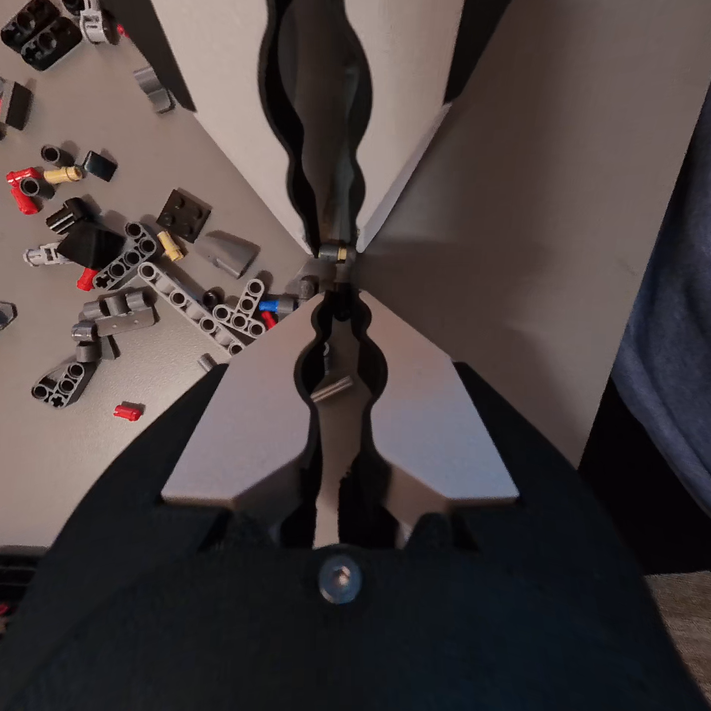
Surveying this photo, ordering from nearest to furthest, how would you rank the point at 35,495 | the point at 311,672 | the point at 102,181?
the point at 311,672 < the point at 102,181 < the point at 35,495

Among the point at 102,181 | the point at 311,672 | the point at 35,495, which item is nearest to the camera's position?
the point at 311,672

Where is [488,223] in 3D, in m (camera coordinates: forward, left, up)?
(0.158, -0.059, 0.059)

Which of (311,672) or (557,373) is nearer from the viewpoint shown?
(311,672)

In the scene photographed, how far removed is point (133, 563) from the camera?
5.6cm

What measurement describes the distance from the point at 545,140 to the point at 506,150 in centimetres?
1.8

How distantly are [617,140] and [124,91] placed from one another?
0.208m

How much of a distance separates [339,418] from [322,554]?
11.9 centimetres

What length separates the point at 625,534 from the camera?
0.303m

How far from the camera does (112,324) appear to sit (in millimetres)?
148

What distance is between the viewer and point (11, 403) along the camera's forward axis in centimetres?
15.5

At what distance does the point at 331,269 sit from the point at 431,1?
97mm

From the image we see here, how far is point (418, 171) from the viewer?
15.0 centimetres

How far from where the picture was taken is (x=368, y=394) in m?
0.172

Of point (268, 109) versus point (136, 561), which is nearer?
point (136, 561)

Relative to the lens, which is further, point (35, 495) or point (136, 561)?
point (35, 495)

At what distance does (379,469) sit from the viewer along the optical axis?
0.234 feet

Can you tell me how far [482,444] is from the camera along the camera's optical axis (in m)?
0.075

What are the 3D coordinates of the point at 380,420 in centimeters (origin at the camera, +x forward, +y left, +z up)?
(7.9, -0.5, -1.4)

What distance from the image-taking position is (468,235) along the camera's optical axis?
0.159m

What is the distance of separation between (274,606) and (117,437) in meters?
0.152

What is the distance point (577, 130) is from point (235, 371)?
0.571ft

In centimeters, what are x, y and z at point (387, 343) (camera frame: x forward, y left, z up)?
(10.2, -0.9, 0.4)
